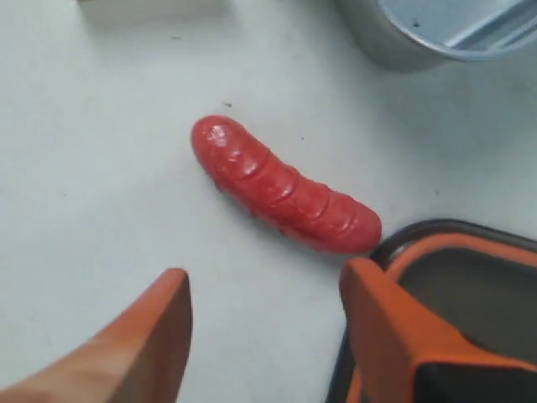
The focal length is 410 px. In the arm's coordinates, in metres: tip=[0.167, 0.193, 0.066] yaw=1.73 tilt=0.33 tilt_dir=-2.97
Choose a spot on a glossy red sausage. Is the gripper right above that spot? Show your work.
Glossy red sausage: pixel (323, 217)
Going straight down, the gripper lands at: (267, 248)
Gap right in the picture ≈ 0.023 m
Gap up in the picture ≈ 0.019 m
Picture right, in the arm's axes = (cos(yaw), sin(yaw)) = (cos(1.73), sin(1.73)) = (-0.159, 0.987)
Picture up, in the arm's axes = (-sin(yaw), cos(yaw)) = (-0.987, -0.159)
Move = gap right × picture right + gap up × picture up = 0.023 × (-0.159, 0.987) + 0.019 × (-0.987, -0.159) = (-0.022, 0.020) m
New position = tip + move = (0.167, 0.193) + (-0.022, 0.020) = (0.145, 0.213) m
Distance to move = √((-0.022)² + 0.020²) = 0.030 m
Lined up (within 0.02 m)? 0.030 ≥ 0.02, so no
